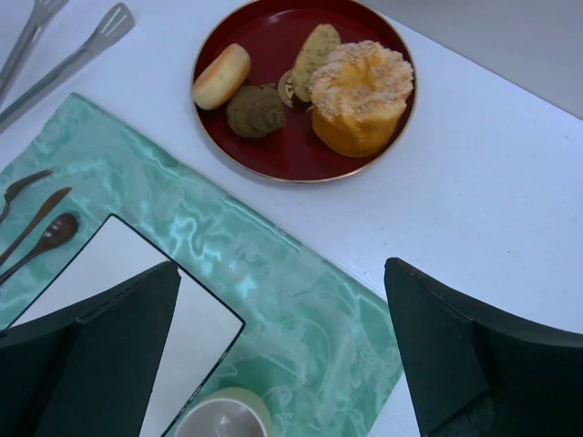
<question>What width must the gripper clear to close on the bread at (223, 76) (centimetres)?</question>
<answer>Approx. 4.4 centimetres.</answer>
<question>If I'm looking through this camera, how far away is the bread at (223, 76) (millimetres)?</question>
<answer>Approx. 423 millimetres.</answer>
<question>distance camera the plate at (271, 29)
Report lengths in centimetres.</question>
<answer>Approx. 52.8 centimetres.</answer>
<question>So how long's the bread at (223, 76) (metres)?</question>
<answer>Approx. 0.090 metres.</answer>
